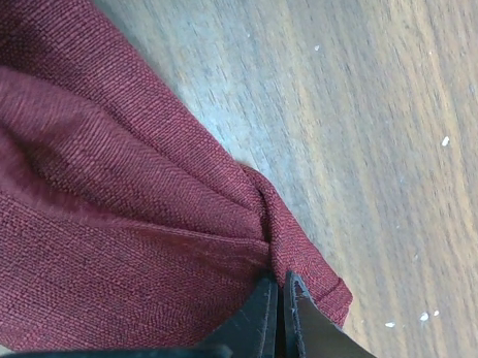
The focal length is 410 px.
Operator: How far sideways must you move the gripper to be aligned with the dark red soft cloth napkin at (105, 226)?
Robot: Best guess: 51 mm left.
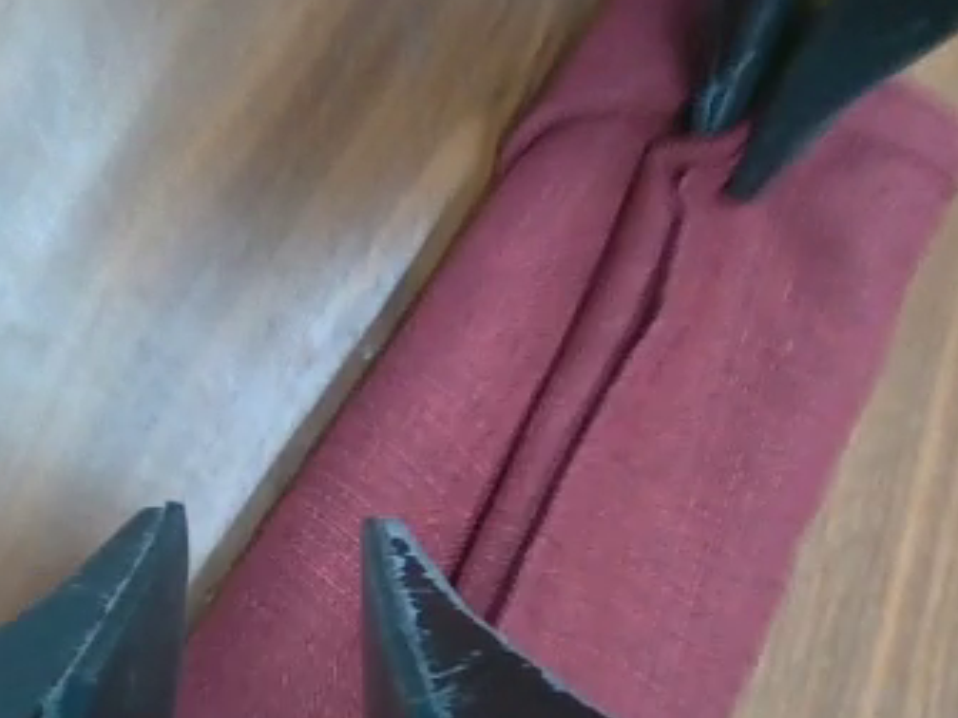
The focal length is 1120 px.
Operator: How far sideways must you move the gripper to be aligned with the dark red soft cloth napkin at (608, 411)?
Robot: Best guess: 63 mm right.
